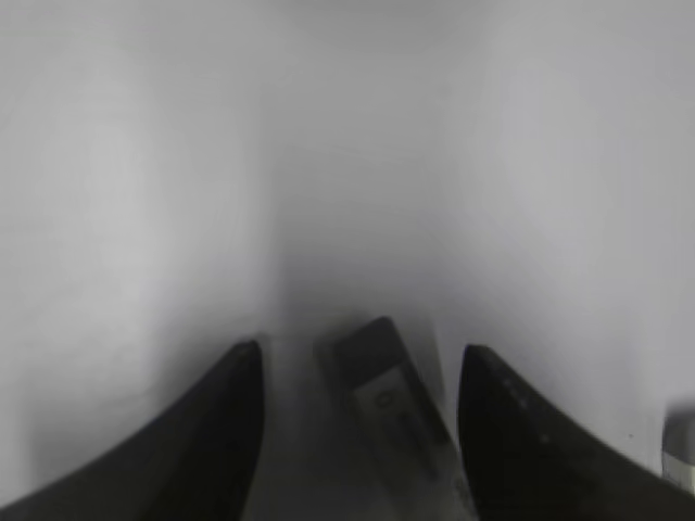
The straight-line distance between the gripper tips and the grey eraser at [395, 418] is 9 millimetres.
